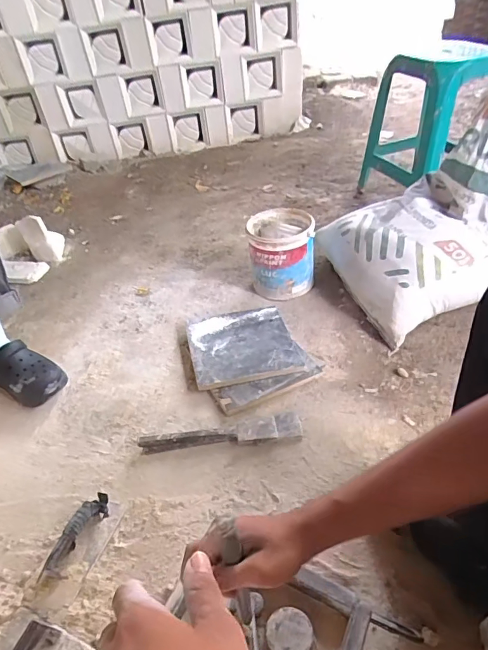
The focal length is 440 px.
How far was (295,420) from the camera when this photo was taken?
891 millimetres

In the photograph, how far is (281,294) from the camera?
3.926 feet

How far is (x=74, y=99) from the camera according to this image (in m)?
1.912

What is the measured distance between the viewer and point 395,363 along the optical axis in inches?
40.06

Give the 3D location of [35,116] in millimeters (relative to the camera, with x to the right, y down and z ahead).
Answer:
(-905, -900, 1953)

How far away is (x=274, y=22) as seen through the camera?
1.814 m

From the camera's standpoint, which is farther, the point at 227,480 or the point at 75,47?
the point at 75,47

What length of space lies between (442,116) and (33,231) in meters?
1.316

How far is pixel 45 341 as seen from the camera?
44.01 inches

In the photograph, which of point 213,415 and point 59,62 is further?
point 59,62

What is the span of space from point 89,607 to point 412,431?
64.9 cm

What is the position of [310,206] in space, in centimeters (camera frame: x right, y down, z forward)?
(24.7, -43.9, 166.0)

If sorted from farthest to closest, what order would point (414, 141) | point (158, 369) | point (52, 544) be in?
point (414, 141), point (158, 369), point (52, 544)

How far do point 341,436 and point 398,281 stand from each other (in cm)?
39.5

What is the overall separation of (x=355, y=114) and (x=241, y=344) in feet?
5.686

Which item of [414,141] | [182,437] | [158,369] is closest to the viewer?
[182,437]

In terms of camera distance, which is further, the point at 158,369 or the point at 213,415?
the point at 158,369

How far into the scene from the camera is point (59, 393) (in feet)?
3.172

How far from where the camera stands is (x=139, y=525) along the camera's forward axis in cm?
75.5

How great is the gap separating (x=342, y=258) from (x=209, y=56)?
47.41 inches

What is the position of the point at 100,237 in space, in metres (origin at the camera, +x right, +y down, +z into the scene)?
(-0.500, -0.303, 1.544)

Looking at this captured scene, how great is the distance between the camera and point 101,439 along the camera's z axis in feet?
2.932

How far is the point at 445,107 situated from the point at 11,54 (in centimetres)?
163.1
